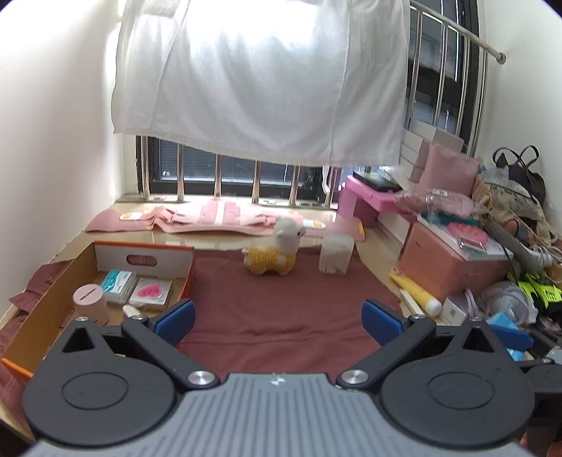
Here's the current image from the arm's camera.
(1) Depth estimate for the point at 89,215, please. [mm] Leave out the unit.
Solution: 661
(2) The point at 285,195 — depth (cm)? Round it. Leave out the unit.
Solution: 100
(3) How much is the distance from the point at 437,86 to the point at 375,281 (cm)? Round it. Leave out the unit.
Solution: 91
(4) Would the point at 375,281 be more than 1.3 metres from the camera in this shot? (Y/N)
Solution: N.
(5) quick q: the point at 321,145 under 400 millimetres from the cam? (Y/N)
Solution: N.
